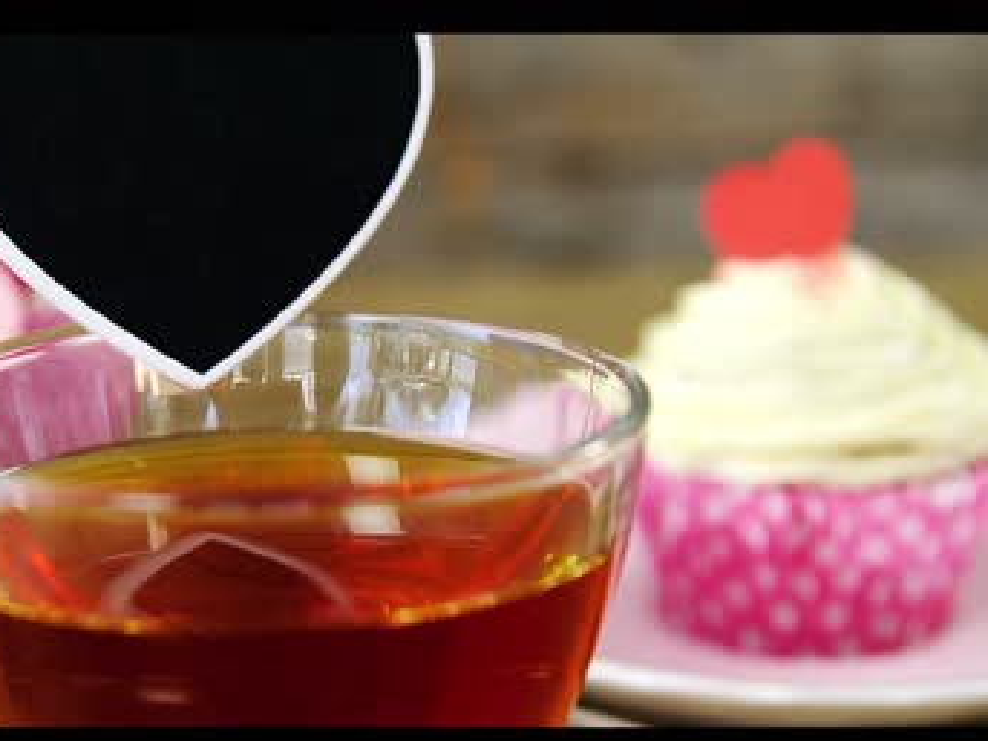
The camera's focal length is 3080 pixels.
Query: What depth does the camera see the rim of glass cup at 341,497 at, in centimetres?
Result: 33.1cm
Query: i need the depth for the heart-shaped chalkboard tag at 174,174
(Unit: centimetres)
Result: 36.3cm
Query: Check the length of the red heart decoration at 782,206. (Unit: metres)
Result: 0.032m
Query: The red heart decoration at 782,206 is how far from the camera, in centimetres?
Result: 64.0cm
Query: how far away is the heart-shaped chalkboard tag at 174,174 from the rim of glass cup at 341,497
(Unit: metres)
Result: 0.052m
